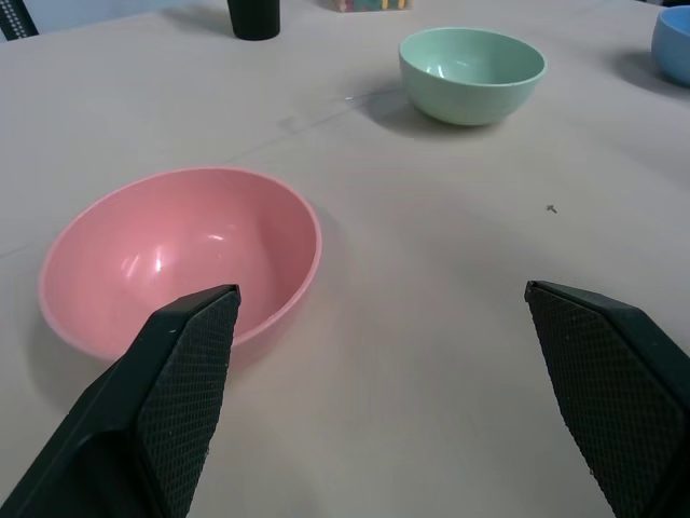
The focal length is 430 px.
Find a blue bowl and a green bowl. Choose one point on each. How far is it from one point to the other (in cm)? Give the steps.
Blue bowl: pixel (672, 31), depth ≈ 43.5 cm
Green bowl: pixel (485, 75), depth ≈ 42.9 cm
Gap across the image ≈ 19.9 cm
Depth gap = 43.5 − 42.9 = 0.6 cm
Total distance = √(gap across the image² + depth gap²) = √(19.9² + 0.6²) = 19.9 cm
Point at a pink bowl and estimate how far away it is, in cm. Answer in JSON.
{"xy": [176, 234], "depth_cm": 27.8}
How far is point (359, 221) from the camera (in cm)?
31.1
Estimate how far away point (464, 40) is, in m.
0.436
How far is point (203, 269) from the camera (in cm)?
26.6
